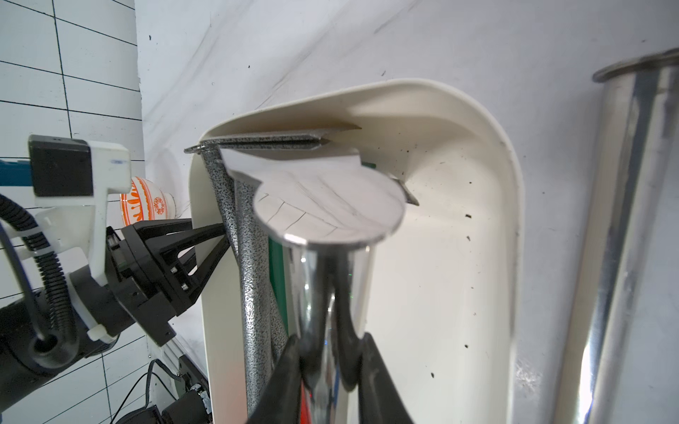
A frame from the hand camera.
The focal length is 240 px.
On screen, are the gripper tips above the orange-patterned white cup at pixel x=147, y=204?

no

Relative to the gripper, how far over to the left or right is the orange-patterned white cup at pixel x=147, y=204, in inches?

left by 11.9

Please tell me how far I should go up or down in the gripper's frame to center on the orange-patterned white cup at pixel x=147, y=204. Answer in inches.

down by 2.9

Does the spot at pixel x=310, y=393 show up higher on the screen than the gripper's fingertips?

no

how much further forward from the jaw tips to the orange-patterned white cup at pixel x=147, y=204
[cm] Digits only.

28.6

